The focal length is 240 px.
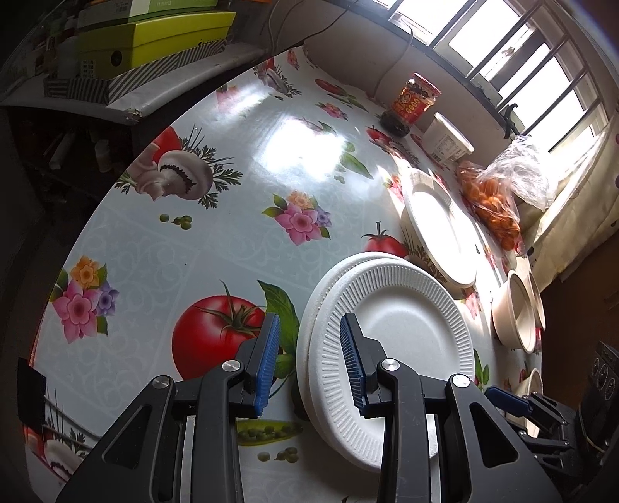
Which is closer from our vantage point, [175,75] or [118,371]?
[118,371]

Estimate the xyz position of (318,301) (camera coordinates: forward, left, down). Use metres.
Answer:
(0.155, -0.007, 0.027)

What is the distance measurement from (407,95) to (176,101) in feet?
1.290

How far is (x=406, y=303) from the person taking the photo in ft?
0.629

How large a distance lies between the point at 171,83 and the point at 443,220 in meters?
0.447

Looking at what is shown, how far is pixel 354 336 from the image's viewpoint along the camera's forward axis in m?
0.101

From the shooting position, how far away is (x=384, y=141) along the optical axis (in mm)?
361

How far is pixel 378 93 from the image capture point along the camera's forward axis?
50.9cm

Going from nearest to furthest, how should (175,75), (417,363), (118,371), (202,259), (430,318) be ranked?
1. (118,371)
2. (202,259)
3. (417,363)
4. (430,318)
5. (175,75)

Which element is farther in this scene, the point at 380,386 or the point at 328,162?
the point at 328,162

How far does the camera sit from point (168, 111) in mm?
252

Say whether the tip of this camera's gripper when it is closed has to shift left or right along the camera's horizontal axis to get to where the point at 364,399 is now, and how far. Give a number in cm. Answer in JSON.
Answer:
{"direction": "right", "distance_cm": 1.9}

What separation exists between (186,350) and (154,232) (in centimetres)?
8.4

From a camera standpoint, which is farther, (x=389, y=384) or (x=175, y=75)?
(x=175, y=75)

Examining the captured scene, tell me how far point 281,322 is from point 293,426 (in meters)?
0.071

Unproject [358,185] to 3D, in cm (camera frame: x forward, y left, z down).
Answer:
(25.7, -5.8, -8.5)

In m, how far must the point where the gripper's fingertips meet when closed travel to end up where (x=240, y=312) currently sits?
0.045

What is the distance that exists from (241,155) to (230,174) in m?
0.029

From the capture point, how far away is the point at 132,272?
123 mm

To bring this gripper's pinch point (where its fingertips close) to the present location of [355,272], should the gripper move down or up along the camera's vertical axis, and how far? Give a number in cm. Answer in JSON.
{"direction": "up", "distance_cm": 2.5}

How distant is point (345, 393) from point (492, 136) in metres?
0.811

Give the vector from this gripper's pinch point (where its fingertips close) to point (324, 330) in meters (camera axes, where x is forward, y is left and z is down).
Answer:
(0.013, -0.010, 0.009)

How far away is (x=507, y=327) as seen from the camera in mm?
225

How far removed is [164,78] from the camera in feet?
0.749

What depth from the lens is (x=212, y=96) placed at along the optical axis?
20.2 cm

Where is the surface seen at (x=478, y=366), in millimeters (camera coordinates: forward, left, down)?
(215, -210, 131)

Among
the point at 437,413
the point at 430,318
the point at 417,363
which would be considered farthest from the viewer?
the point at 430,318
